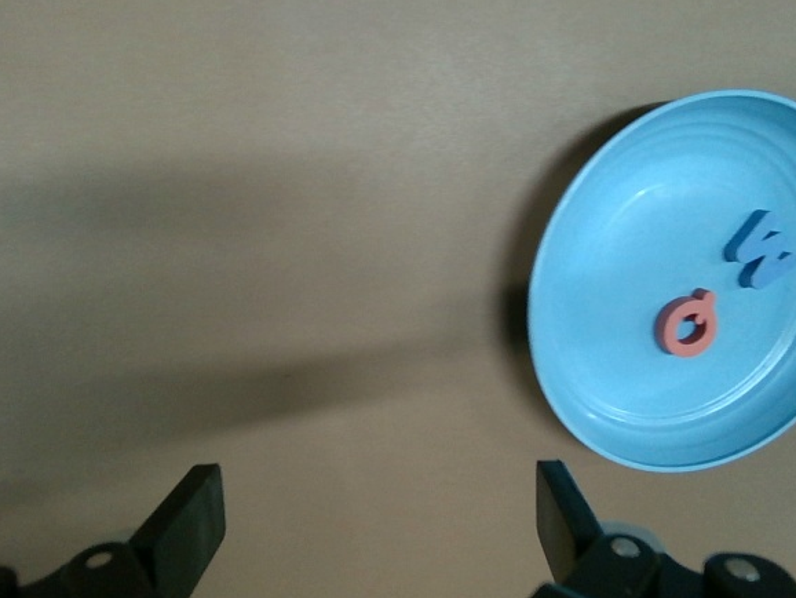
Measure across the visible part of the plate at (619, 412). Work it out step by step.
Actual size ≈ 19.5 cm
Edges: (690, 97), (690, 470)
Size in pixels = 470 - 97 = 373 px
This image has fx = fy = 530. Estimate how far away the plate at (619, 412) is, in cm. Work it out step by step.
Distance from the camera = focal length * actual size / size in pixels = 530 * 19.5 / 373 = 27.7 cm
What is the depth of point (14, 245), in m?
0.225
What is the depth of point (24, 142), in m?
0.218
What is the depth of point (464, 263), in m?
0.265
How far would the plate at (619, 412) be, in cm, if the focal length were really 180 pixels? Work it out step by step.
Distance from the camera = focal length * actual size / size in pixels = 180 * 19.5 / 373 = 9.4 cm
